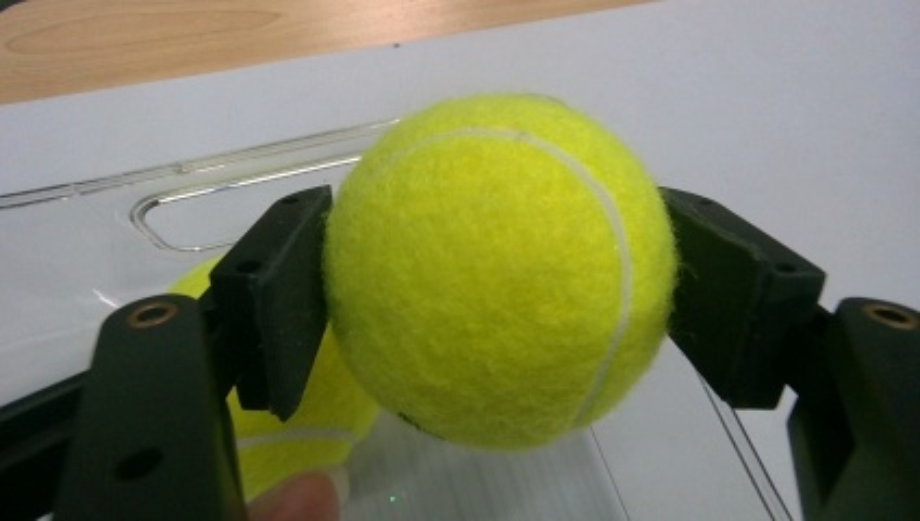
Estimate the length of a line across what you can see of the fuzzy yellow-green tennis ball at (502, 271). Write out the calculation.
Real span ~ 6.6 cm
Edges: (324, 271), (675, 271)
Apparent span = 675 - 324 = 351 px
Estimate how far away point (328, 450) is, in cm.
10.9
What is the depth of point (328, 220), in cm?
9.6
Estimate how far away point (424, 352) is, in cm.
8.1
